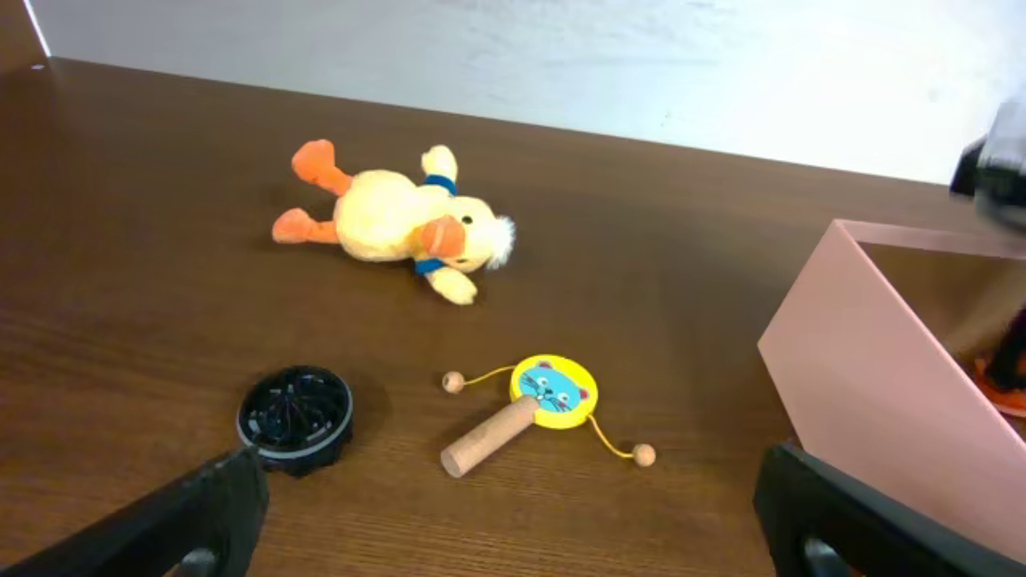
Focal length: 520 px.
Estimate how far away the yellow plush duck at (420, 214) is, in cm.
34.7
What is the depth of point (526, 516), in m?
0.242
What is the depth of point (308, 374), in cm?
26.1
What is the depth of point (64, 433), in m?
0.244
